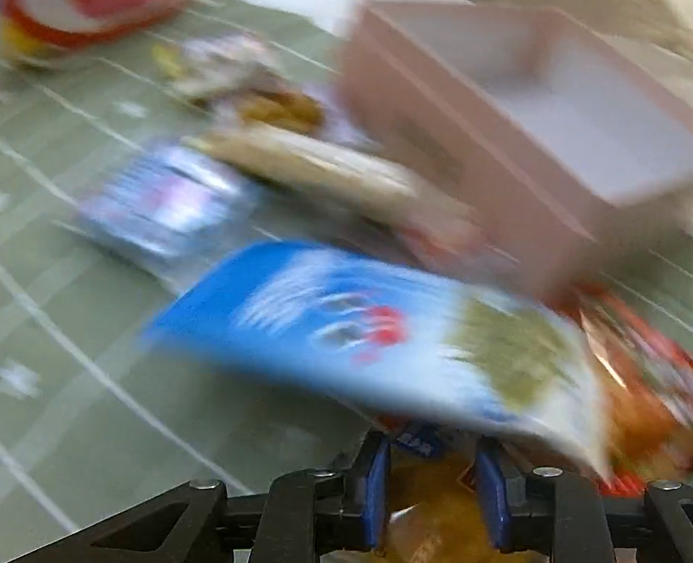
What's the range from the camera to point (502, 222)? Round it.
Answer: Roughly 24 centimetres from the viewpoint.
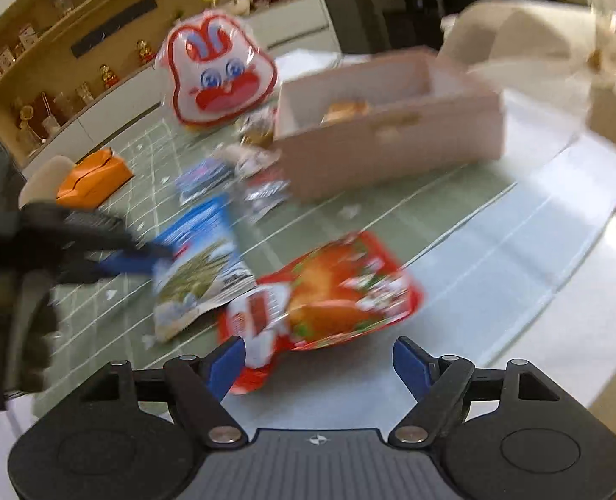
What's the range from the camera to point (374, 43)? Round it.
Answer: Roughly 260 centimetres from the viewpoint.
